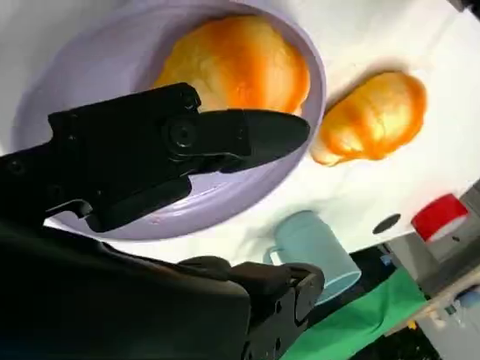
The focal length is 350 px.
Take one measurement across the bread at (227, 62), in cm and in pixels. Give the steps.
True size ≈ 7.9 cm
Edge pixels: (164, 60), (306, 65)
Apparent size = sqrt((306 - 164)^2 + (65 - 60)^2) = 142 px
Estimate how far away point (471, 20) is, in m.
0.285
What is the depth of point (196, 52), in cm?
17.2
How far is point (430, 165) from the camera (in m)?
0.493
